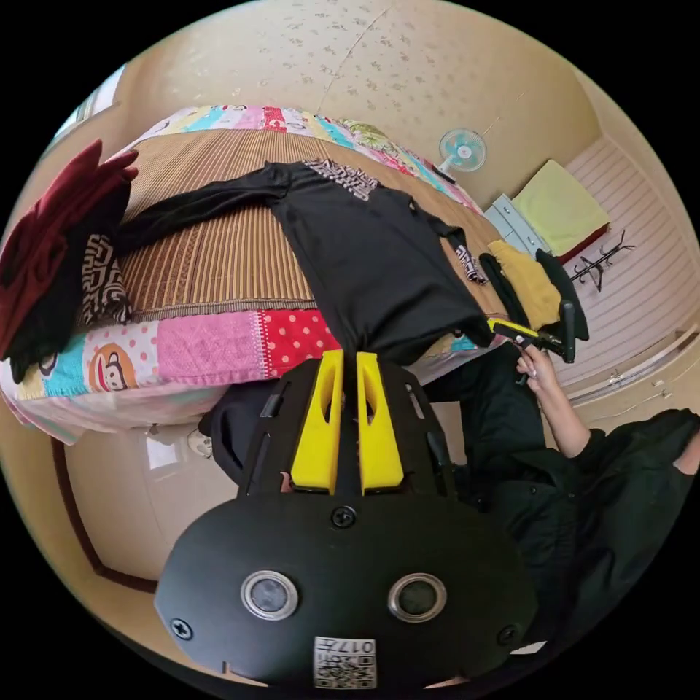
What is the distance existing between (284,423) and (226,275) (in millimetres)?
288

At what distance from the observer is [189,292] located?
0.229m

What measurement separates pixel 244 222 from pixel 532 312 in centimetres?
93.5

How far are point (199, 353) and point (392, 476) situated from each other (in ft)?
0.864

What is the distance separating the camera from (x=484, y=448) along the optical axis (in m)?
0.503

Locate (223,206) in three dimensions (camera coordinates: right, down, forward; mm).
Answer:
(-249, -289, 286)

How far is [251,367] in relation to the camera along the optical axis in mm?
255

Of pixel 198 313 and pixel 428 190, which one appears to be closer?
pixel 198 313

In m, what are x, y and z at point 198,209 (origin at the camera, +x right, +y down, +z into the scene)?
(-0.286, -0.273, 0.257)

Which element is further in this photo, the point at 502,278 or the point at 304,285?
the point at 502,278

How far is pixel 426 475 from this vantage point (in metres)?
0.062

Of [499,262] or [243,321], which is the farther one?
[499,262]

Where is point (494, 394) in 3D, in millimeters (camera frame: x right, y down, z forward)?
(472, 125, 589)

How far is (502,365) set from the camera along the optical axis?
2.041 ft

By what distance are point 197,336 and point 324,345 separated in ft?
0.585

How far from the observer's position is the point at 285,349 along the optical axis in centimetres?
27.8

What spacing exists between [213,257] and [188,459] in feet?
2.893

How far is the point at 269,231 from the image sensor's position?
0.325 m

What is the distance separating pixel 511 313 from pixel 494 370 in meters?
0.264

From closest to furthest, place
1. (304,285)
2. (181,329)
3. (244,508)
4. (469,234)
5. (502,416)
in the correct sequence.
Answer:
(244,508), (181,329), (304,285), (502,416), (469,234)

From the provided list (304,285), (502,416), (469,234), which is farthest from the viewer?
(469,234)

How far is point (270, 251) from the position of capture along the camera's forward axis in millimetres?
310

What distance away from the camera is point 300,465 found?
6.4cm
